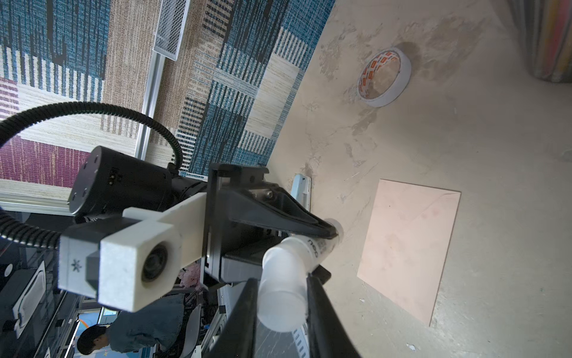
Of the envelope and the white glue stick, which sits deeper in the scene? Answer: The envelope.
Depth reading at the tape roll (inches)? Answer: 14.7 inches.
